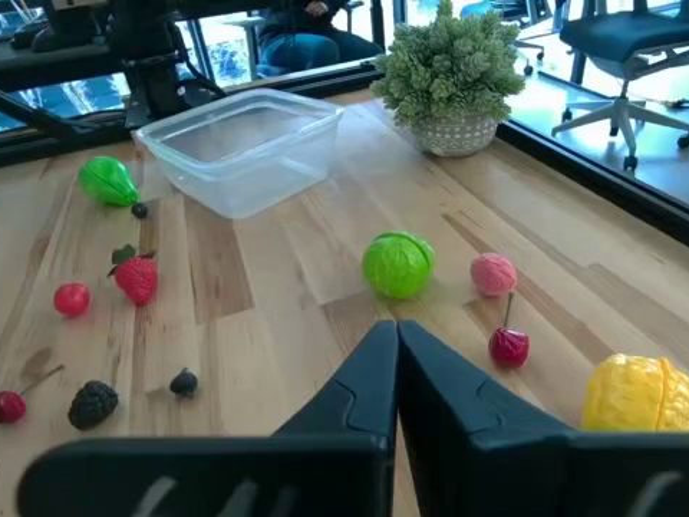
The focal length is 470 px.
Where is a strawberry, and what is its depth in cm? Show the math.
Location: (135, 267)
Edges: (109, 271), (156, 279)
Apparent size = sqrt((156 - 109)^2 + (279 - 271)^2) = 48 px
Physical size ≈ 3.6 cm
Distance from the camera = focal length * physical size / apparent size = 470 * 3.6 / 48 = 35.2 cm
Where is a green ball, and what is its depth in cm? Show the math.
Location: (399, 252)
Edges: (364, 253), (430, 275)
Apparent size = sqrt((430 - 364)^2 + (275 - 253)^2) = 70 px
Physical size ≈ 4.8 cm
Distance from the camera = focal length * physical size / apparent size = 470 * 4.8 / 70 = 32.2 cm
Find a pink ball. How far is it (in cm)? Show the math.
Location: (493, 270)
Edges: (471, 275), (516, 275)
Apparent size = 516 - 471 = 45 px
Physical size ≈ 3.0 cm
Distance from the camera = focal length * physical size / apparent size = 470 * 3.0 / 45 = 31.3 cm
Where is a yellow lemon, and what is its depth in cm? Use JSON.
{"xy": [642, 394], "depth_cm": 20.5}
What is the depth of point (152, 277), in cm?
36.2
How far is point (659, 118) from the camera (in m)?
2.571
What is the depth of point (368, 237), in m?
0.405
